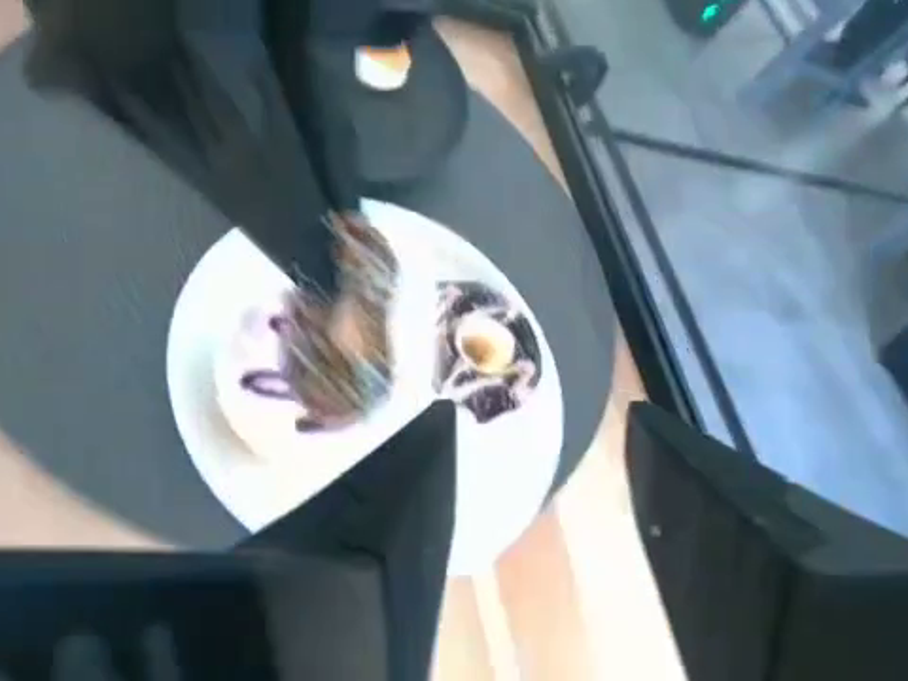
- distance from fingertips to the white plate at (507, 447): 0.217 meters.
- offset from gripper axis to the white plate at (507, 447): 0.003 meters to the right, 0.110 meters down.
